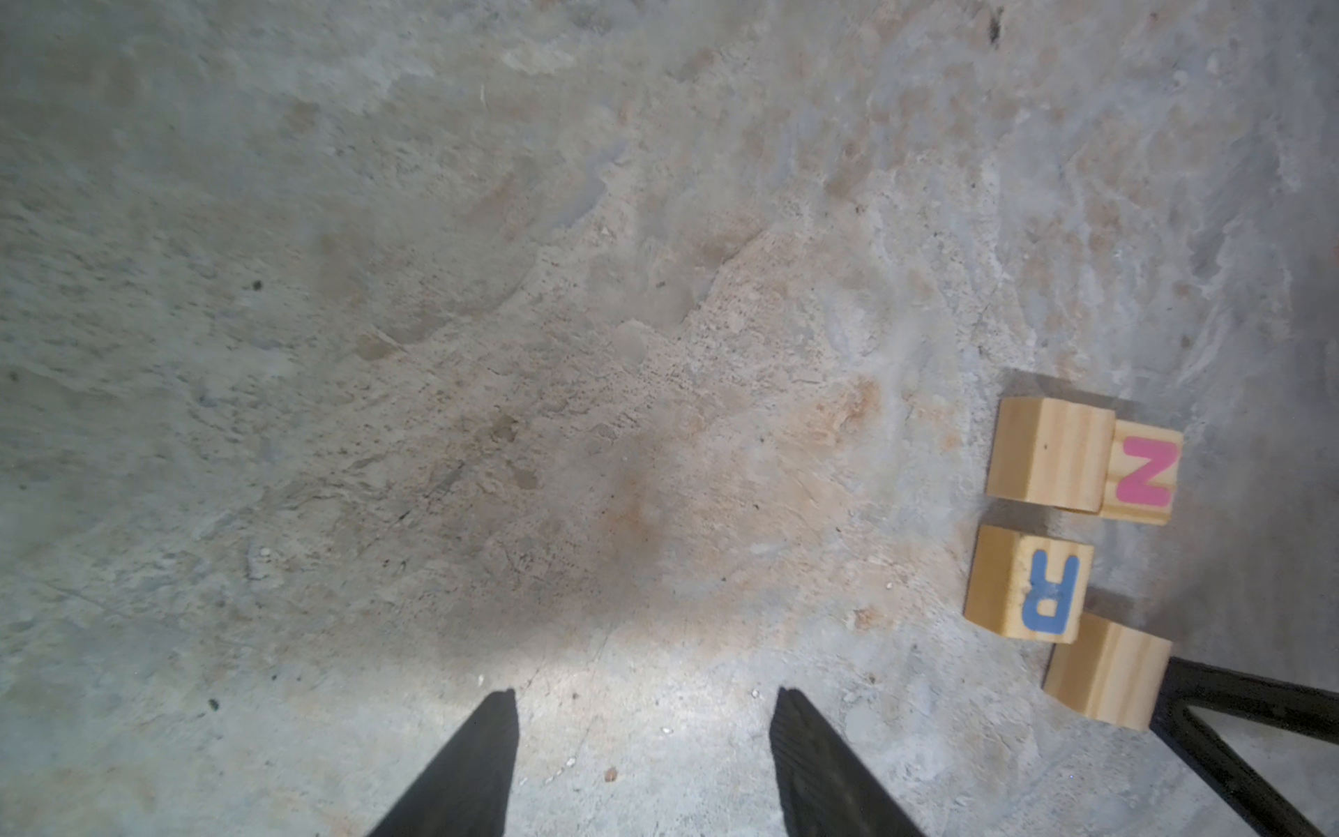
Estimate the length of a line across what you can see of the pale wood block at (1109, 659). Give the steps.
Actual span ≈ 3.2 cm
Edges: (1092, 717), (1120, 625)
Span in the image = √((1120 − 1092)² + (717 − 625)²) = 96 px
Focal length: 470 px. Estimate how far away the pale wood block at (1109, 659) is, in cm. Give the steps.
Distance = focal length × actual span / span in the image = 470 × 3.2 / 96 = 15.7 cm
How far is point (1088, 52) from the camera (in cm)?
15.3
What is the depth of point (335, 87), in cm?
10.8
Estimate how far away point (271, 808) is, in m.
0.114
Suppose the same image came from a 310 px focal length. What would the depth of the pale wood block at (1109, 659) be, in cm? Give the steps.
Distance = focal length × actual span / span in the image = 310 × 3.2 / 96 = 10.3 cm
